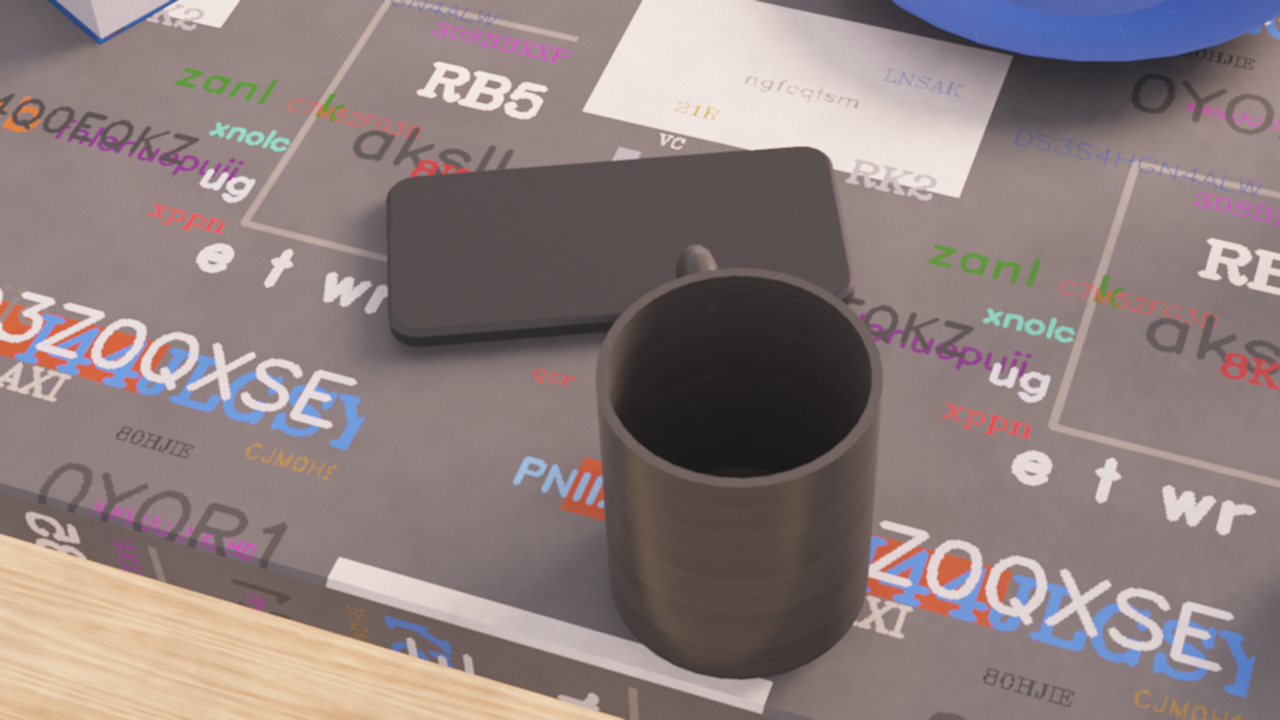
depth from camera for the phone @ 599,238
Use cm. A rough figure will do. Don't use digits. eighty centimetres
I need to know which is nearer the camera, the surface at 100,103 or the surface at 701,336. the surface at 701,336
distance camera the mug @ 738,414
Use cm. A rough figure will do. Don't use digits. seventy-two centimetres
How far is the surface at 444,489 from me, looking through this camera in cm? A rough figure will do. Don't use digits. seventy-four centimetres
distance camera the surface at 425,274
Use cm. A rough figure will do. Don't use digits. seventy-nine centimetres
Please tell me the depth of the surface at 1001,44 as seen from the camera. Use cm. A rough figure will do. Don't use digits. eighty-four centimetres
Can you measure the phone @ 599,238 to the mug @ 738,414 in cm? A rough figure will do. Don't use digits. eleven centimetres
